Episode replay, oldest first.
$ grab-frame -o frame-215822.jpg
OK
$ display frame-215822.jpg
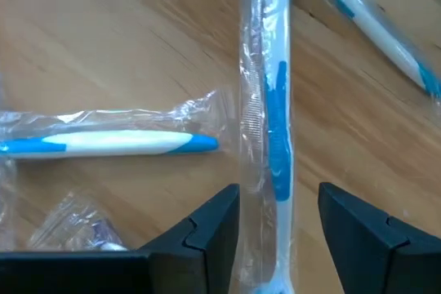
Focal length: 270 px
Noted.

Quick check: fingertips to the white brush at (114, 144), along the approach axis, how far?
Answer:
6 mm.
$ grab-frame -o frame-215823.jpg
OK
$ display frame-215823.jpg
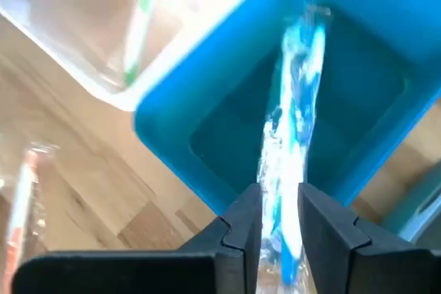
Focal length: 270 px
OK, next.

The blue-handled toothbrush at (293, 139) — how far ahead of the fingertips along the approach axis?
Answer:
47 mm.
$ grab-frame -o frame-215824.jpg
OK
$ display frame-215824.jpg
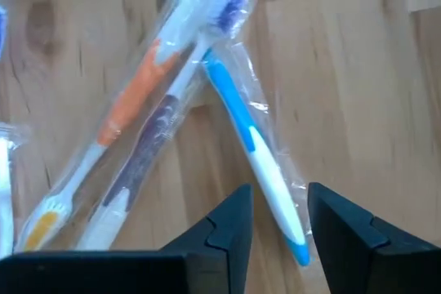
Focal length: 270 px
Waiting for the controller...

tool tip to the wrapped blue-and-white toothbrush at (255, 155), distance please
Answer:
24 mm.
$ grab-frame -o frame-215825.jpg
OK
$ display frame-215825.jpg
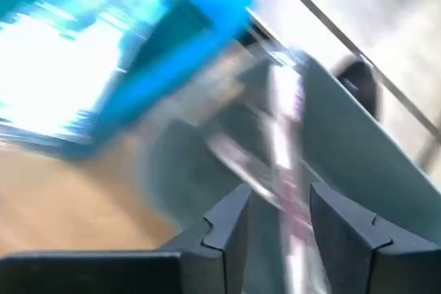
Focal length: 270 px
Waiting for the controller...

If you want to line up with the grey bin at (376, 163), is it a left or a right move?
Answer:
Right.
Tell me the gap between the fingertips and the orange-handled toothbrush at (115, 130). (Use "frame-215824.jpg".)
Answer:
91 mm.
